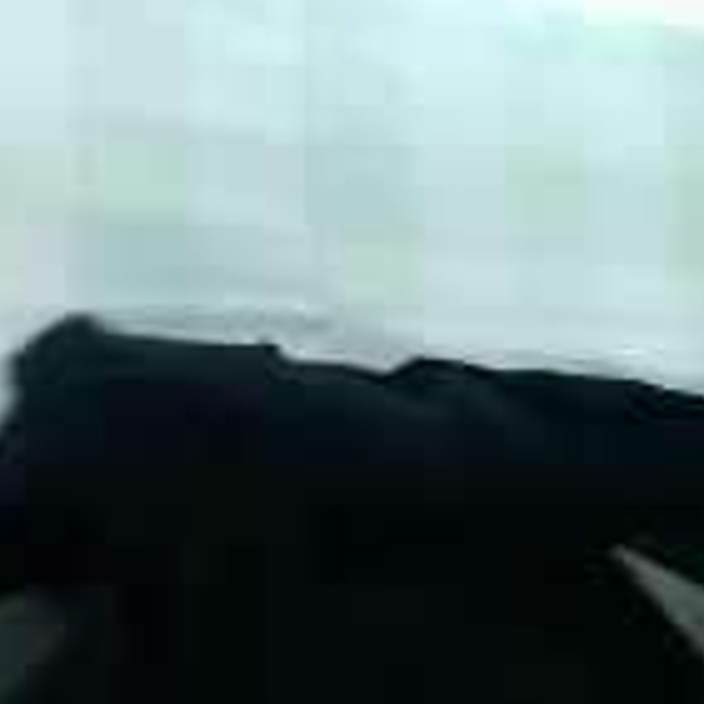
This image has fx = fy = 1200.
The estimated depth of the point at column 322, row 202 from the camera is 39.6 cm.
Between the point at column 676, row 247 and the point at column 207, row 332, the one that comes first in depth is the point at column 207, row 332.
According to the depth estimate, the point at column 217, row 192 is 38.1 cm from the camera.
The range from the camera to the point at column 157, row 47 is 38.3 cm.
